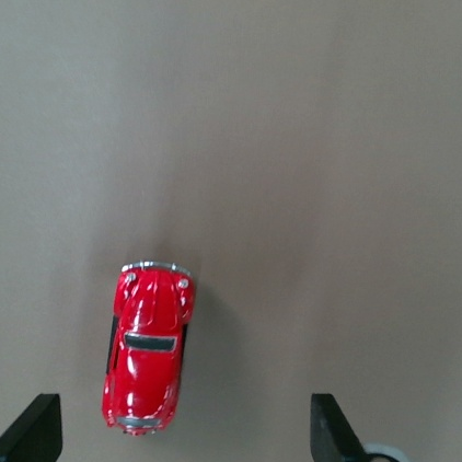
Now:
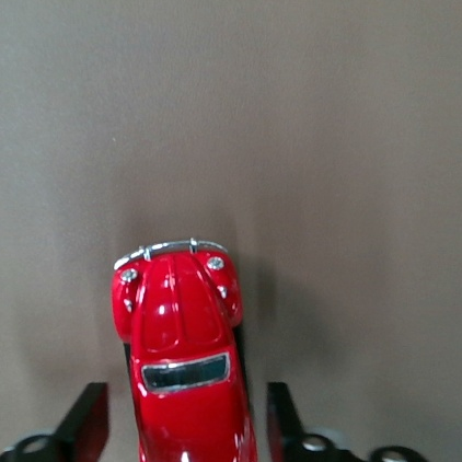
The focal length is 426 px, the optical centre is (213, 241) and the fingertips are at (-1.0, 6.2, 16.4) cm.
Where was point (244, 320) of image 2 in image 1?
[191, 321]
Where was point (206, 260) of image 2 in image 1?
[178, 279]
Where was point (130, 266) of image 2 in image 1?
[133, 271]
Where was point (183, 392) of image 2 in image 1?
[144, 353]
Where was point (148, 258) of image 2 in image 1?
[143, 270]
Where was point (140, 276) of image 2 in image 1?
[137, 279]
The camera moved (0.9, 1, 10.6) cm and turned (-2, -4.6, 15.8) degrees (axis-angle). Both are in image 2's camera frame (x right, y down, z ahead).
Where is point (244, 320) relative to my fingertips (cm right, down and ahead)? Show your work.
Same point in image 1: (191, 321)
Lens distortion: small, but the point shifts too little to triangulate reliably
Depth by eye ≈ 17.3 cm
Right of the camera = (x - centre x) · depth / focal length = (244 - 213) · 17.3 / 426 = 1.3 cm
Down from the camera = (y - centre y) · depth / focal length = (320 - 241) · 17.3 / 426 = 3.2 cm
From the fingertips = (right, down, depth) - fingertips = (1.3, 3.2, 17.3) - (-1.0, 6.2, 16.4) = (2.3, -3.0, 0.9) cm
Would closing now pinch that exact spot? no
